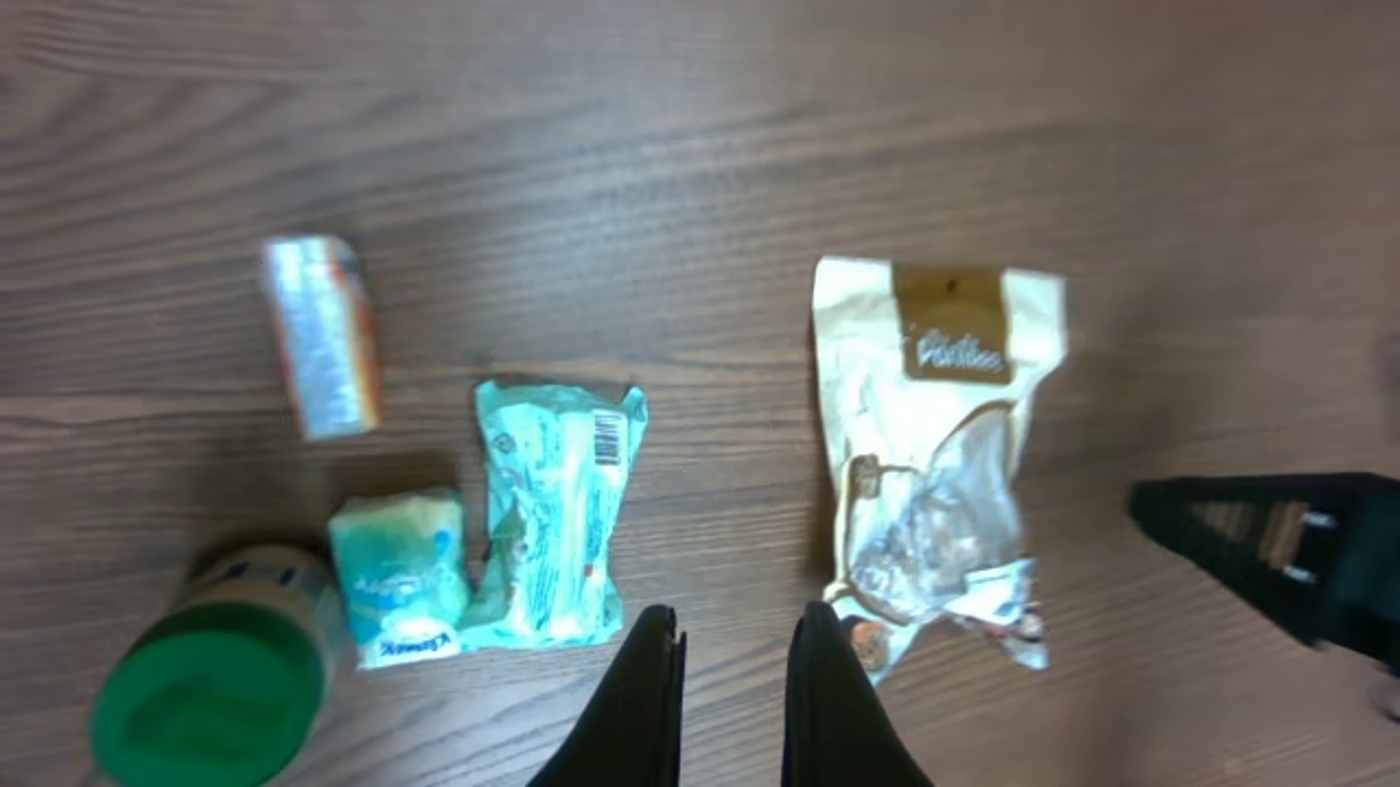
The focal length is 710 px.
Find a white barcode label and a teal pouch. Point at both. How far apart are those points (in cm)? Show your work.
White barcode label: pixel (609, 423), depth ≈ 32.8 cm
Teal pouch: pixel (561, 436), depth ≈ 32.1 cm
Offset in the image plane ≈ 2.2 cm
Depth offset = 32.8 - 32.1 = 0.7 cm
Distance = √(offset in the image plane² + depth offset²) = √(2.2² + 0.7²) = 2.3 cm
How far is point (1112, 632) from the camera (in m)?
0.471
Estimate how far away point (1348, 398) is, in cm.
49.9
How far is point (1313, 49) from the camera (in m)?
0.440
